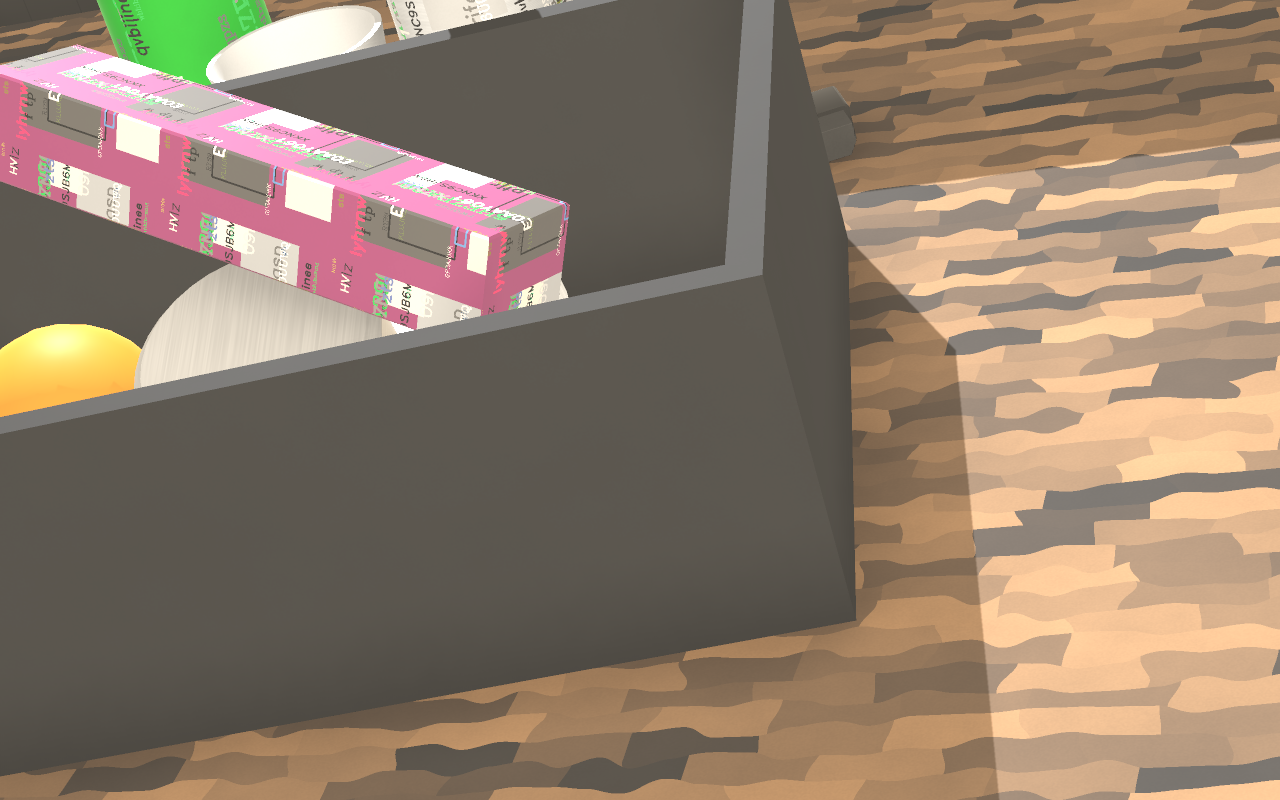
Depth-wise, which is further back, the box at pixel (276, 191) or the spot at pixel (1139, 236)?

the spot at pixel (1139, 236)

Find the real distance, not the image one, between the spot at pixel (363, 607) and the box at pixel (276, 191). Measure in cm. A rough figure will do.

approx. 13 cm

Give me the range from the camera to the spot at pixel (363, 607). Measure in cm. A rough figure will do.

approx. 77 cm

Depth-wise, which is further back, the spot at pixel (207, 258) or the spot at pixel (907, 571)?

the spot at pixel (207, 258)

Can you tell how far the spot at pixel (623, 726) is from the camera? Measure in cm. A rough figure will do.

approx. 74 cm

Report the depth value at the spot at pixel (17, 131). Measure in cm. A rough figure will do.

approx. 84 cm

distance camera the spot at pixel (1172, 451)
Measure in cm. A rough figure will do.

approx. 79 cm

If you stretched a string from the spot at pixel (1139, 236) straight to the spot at pixel (207, 258), how long would it be? Measure in cm. A rough figure will do.

approx. 36 cm

